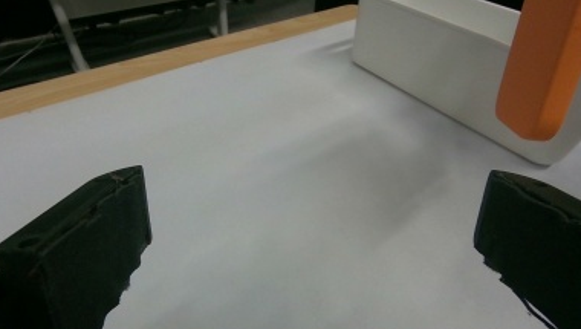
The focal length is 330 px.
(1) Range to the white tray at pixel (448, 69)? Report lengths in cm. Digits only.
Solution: 34.7
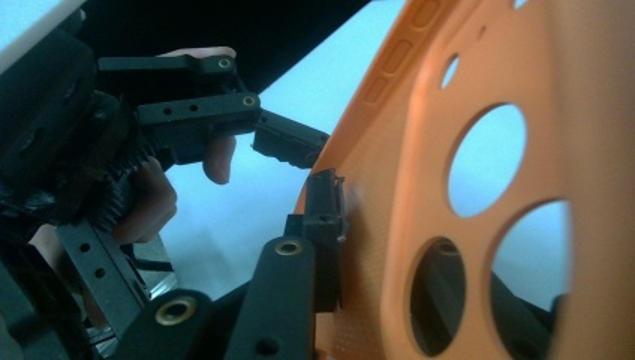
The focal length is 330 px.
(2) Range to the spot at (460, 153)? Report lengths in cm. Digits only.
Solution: 26.7
